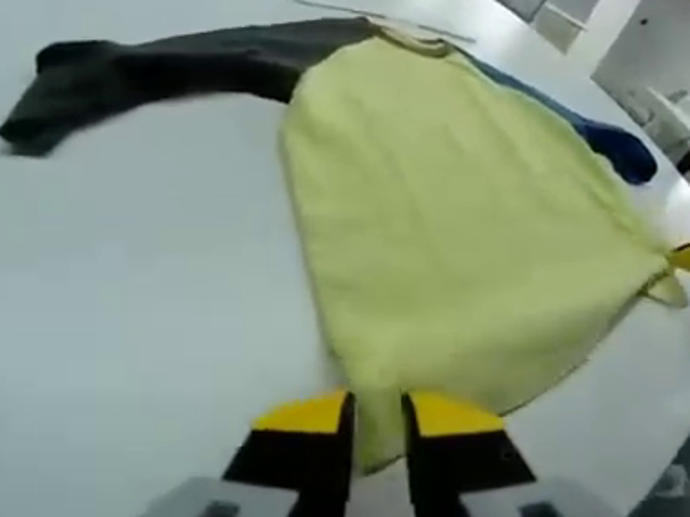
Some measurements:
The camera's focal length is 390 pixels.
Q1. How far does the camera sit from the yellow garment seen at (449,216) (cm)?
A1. About 23 centimeters.

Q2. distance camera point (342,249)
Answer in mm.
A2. About 190 millimeters.

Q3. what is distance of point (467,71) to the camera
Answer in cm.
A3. About 39 centimeters.

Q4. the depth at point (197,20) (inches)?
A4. About 12 inches.

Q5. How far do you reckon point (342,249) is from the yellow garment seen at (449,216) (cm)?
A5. About 8 centimeters.

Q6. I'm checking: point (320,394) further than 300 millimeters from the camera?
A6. No.

